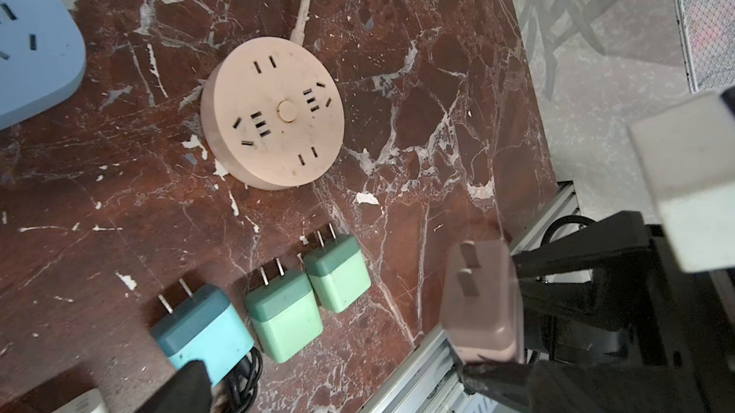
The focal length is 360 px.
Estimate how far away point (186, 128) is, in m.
0.240
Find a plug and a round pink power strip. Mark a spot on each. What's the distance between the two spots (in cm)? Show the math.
Plug: at (202, 330), depth: about 21.1 cm
Round pink power strip: at (272, 113), depth: about 25.0 cm
Difference across the image: about 13.0 cm
Depth difference = 25.0 - 21.1 = 3.9 cm
Distance = sqrt(difference across the image^2 + depth difference^2) = sqrt(13.0^2 + 3.9^2) = 13.6 cm
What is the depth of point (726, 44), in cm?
41.2
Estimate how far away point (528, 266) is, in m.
0.167
